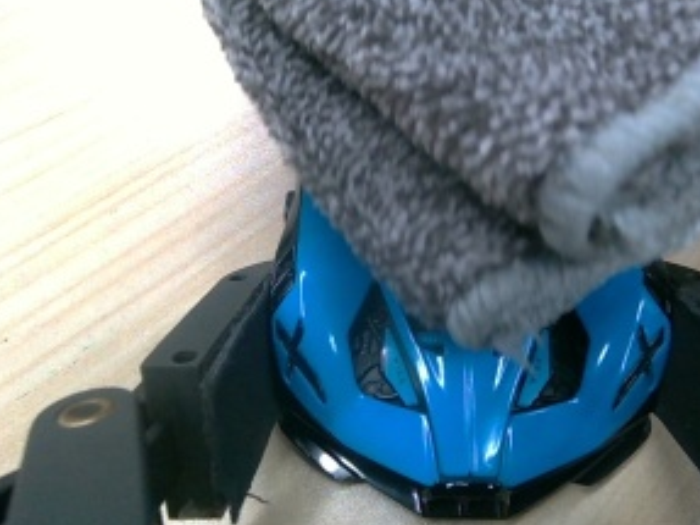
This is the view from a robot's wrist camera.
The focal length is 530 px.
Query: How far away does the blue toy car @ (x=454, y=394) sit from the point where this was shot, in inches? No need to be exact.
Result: 3 in
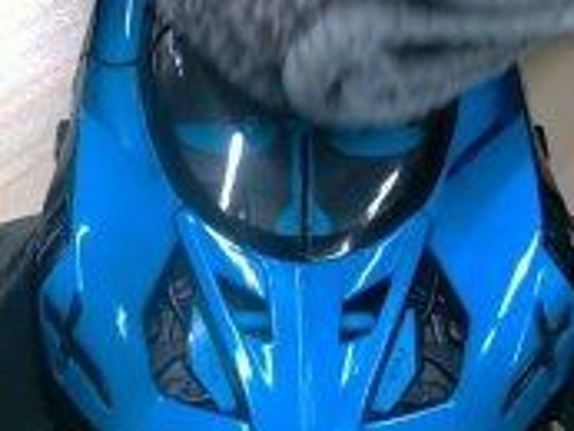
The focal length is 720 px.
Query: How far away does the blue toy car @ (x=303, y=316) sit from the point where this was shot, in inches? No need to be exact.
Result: 3 in
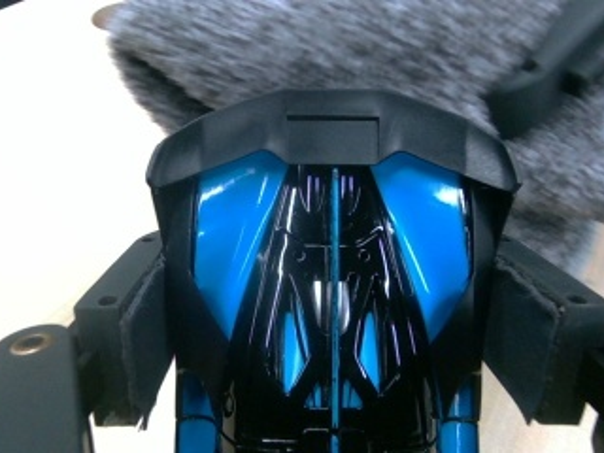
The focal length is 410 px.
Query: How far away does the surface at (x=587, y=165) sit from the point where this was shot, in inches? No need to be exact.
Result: 4 in
